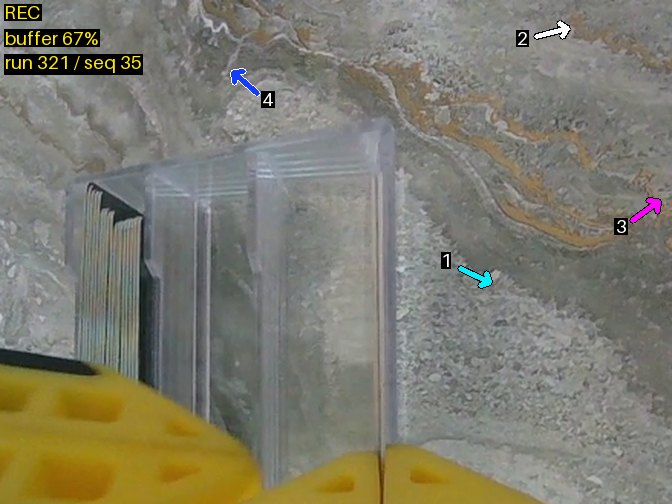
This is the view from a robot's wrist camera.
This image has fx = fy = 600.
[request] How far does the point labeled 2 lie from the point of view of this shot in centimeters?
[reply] It's 15.9cm away.
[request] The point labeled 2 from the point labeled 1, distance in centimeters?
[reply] Straight line: 7.3cm.
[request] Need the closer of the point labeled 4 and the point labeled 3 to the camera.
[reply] The closer one is the point labeled 3.
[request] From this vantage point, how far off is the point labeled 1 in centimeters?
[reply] 16.3cm or so.
